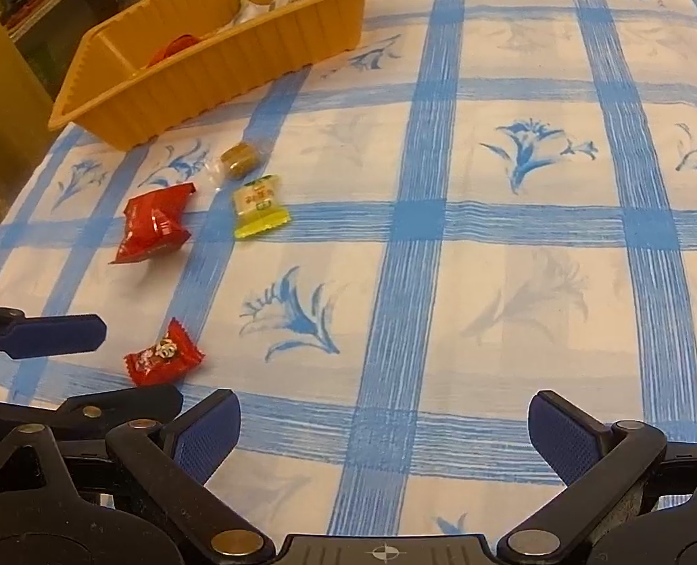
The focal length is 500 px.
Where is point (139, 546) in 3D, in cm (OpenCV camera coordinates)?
(-2.7, 3.3, 5.4)

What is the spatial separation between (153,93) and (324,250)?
196 millimetres

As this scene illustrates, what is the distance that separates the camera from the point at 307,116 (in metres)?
0.33

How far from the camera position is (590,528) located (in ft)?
0.19

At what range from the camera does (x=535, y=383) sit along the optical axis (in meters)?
0.20

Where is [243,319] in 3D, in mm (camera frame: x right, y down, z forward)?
(-54, 19, 254)

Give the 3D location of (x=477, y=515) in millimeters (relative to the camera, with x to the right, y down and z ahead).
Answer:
(48, 89, 173)

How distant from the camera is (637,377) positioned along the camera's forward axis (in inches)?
7.20

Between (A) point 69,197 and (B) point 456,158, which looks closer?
(B) point 456,158

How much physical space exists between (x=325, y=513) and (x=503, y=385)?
0.295ft

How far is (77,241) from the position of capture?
33.6cm

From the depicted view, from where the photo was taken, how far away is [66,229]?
1.148 ft

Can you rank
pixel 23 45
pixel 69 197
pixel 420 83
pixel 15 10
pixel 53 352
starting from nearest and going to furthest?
pixel 53 352 → pixel 420 83 → pixel 69 197 → pixel 15 10 → pixel 23 45

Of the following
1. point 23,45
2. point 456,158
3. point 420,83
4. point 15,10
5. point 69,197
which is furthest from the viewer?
point 23,45

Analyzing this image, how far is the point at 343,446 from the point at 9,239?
1.190ft

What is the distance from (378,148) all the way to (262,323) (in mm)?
127

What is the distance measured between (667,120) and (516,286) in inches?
6.13

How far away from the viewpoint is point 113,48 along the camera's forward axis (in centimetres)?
45.1

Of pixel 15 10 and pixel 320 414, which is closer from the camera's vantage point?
pixel 320 414

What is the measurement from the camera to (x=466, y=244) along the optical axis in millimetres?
242

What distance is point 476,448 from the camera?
18.8 centimetres

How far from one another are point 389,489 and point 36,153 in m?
1.10

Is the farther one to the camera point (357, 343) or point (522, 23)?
point (522, 23)
